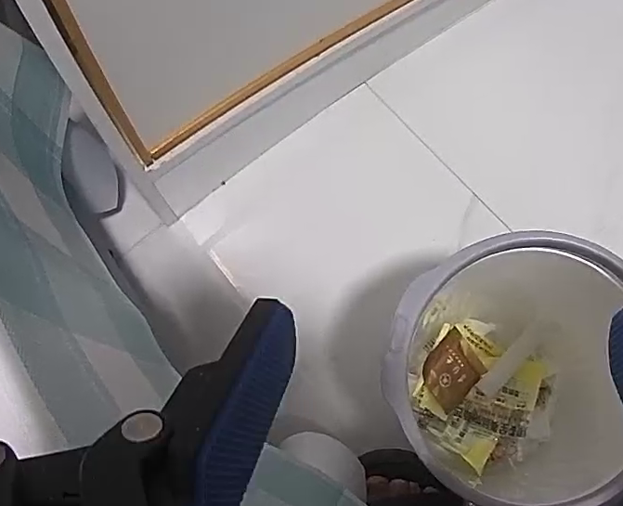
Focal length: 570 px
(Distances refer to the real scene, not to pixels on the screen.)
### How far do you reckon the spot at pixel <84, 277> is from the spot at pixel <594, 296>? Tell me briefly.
Straight line: 37.2 cm.

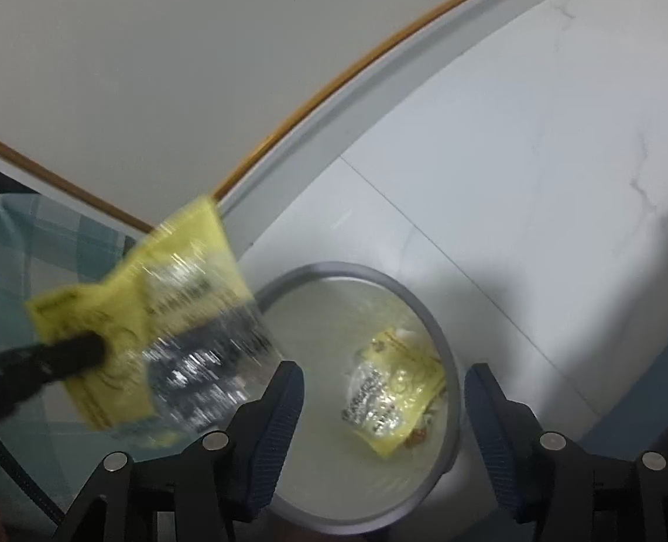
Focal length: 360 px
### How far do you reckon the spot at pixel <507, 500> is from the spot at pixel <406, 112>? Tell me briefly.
Straight line: 61.9 cm.

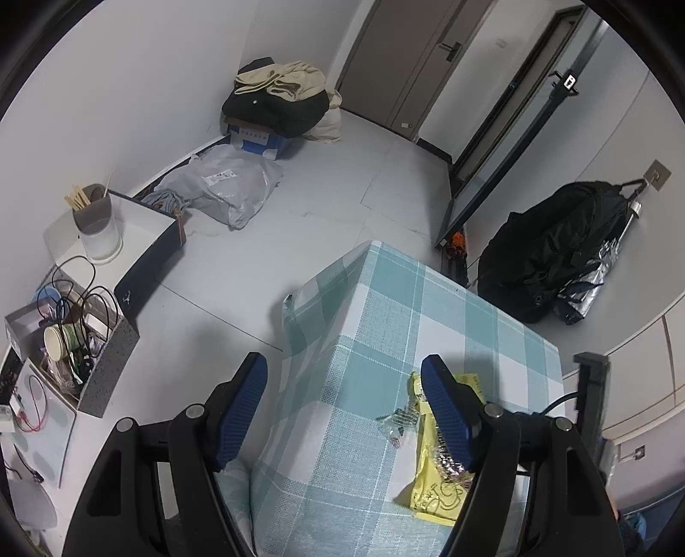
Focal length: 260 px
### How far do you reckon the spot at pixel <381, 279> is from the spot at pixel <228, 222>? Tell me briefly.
Straight line: 64.3 cm.

